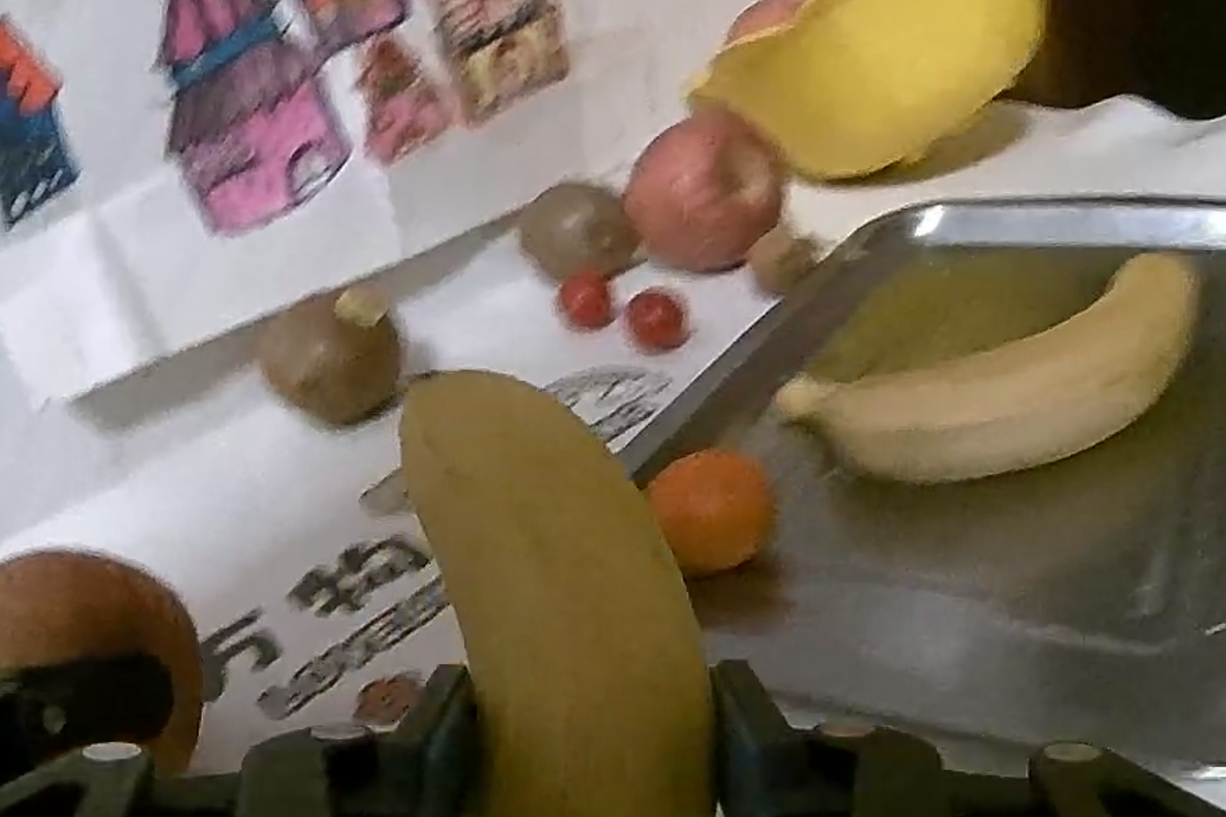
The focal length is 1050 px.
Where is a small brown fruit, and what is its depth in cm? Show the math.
Position in the image: (330, 355)
Opposite edges: (274, 390), (398, 328)
Span in pixels = sqrt((398 - 274)^2 + (390 - 328)^2) = 139 px
True span: about 5.5 cm
Distance from the camera = focal length * true span / span in pixels = 1050 * 5.5 / 139 = 41.5 cm
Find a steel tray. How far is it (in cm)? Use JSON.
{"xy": [1164, 593], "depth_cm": 21.4}
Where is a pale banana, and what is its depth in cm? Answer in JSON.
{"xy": [1040, 399], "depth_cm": 25.9}
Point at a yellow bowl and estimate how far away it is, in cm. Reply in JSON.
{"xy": [932, 28], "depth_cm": 44.8}
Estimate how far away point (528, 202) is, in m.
0.527
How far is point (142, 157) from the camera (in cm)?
39.7
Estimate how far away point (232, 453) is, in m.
0.411
